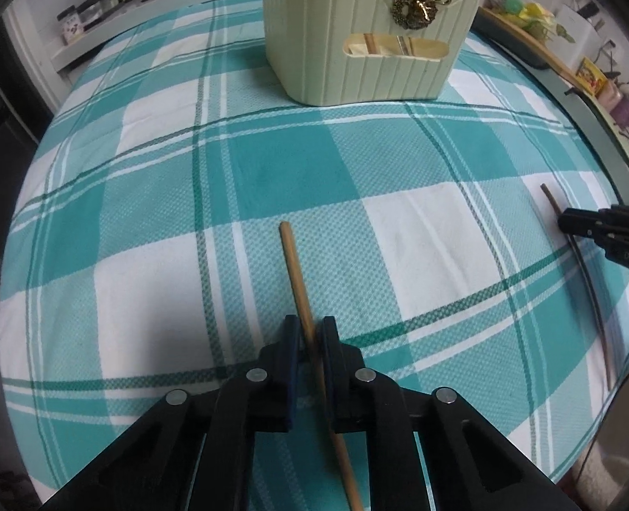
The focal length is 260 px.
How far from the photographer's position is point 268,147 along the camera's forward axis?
6.50 inches

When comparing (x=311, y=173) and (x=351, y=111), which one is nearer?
(x=311, y=173)

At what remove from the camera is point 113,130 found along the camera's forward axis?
0.567ft

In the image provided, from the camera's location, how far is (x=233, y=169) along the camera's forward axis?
15.7 cm

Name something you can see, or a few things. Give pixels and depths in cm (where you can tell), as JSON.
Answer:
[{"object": "dark stick", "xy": [582, 265]}, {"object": "pale chopstick", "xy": [295, 266], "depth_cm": 13.6}, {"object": "teal plaid cloth", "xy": [267, 180], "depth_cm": 15.5}, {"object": "cream holder", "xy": [365, 41]}]

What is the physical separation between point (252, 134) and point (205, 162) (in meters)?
0.039

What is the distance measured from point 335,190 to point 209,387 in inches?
5.15

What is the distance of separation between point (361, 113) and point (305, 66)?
0.059m

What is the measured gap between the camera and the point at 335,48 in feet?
0.441

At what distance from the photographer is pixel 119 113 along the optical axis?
183 millimetres

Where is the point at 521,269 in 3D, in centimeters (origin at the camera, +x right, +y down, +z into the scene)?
(14.7, 1.0, 14.3)

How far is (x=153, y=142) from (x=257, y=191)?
10.7 cm

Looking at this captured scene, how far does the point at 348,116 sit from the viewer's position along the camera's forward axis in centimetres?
18.2

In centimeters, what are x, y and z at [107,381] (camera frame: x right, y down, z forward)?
(-12.0, 7.3, 10.3)

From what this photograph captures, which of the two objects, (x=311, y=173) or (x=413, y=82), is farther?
(x=413, y=82)

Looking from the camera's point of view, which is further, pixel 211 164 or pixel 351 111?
pixel 351 111

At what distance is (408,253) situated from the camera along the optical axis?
142 millimetres

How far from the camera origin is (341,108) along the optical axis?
0.185 meters
